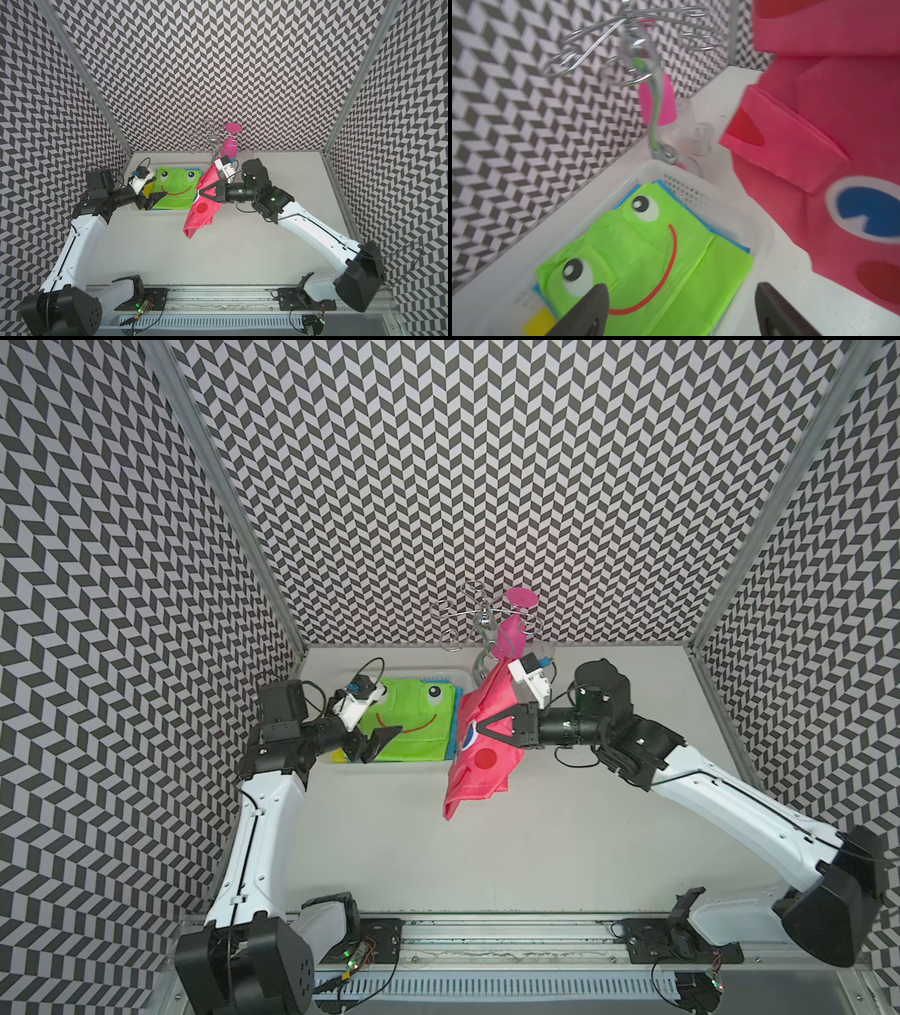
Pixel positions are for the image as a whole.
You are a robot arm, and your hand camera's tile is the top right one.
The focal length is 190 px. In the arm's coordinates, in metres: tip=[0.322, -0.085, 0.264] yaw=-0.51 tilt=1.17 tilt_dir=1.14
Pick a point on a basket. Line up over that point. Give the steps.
Basket: at (684, 190)
Going straight down, the gripper lands at: (692, 318)
Error right in the picture: about 0.003 m
Error up in the picture: about 0.181 m
Picture right, in the arm's axes = (cos(yaw), sin(yaw)) = (cos(-0.51), sin(-0.51)) = (0.873, -0.488)
Picture up, in the arm's axes = (-sin(yaw), cos(yaw)) = (0.488, 0.873)
Move = error right * picture right + error up * picture up = 0.003 * (0.873, -0.488) + 0.181 * (0.488, 0.873) = (0.091, 0.157) m
Target = tip + move = (0.322, -0.085) + (0.091, 0.157) = (0.413, 0.072) m
Length of the move = sqrt(0.091^2 + 0.157^2) = 0.181 m
Lined up before the move (within 0.02 m)? 0.181 >= 0.02, so no
